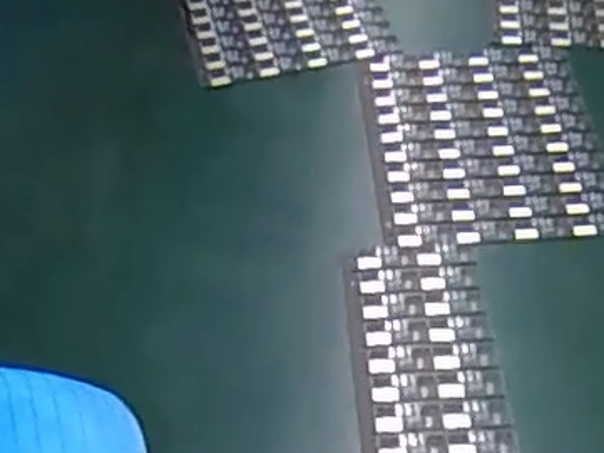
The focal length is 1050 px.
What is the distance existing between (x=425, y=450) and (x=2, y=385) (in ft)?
0.40

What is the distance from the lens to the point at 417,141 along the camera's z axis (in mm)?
394

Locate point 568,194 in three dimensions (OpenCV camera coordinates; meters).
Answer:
(0.094, -0.011, 0.374)

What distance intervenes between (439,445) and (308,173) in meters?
0.12

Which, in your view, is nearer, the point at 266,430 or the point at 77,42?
the point at 266,430

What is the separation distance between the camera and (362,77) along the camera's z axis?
42.4 centimetres

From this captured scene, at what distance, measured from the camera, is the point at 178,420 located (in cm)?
32.5

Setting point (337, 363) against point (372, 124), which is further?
point (372, 124)

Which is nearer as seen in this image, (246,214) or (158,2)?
(246,214)

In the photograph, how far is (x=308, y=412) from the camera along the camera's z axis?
0.32 metres

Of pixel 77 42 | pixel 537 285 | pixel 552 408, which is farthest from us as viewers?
pixel 77 42

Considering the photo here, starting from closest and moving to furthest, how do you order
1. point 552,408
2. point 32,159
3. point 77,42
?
point 552,408 < point 32,159 < point 77,42

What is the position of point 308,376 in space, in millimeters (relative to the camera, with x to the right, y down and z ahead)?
(2, 47, 332)

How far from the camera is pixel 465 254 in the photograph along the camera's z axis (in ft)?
1.17

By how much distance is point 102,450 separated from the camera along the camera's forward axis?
10.51 inches

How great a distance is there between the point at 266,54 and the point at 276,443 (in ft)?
0.58

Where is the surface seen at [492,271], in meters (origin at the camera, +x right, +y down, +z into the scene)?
(0.064, 0.015, 0.353)

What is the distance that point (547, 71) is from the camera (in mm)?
420

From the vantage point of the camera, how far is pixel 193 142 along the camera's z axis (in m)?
0.40

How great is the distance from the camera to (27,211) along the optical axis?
37.5cm

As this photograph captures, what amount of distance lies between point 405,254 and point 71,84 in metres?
0.16

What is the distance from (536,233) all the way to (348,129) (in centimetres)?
8.5
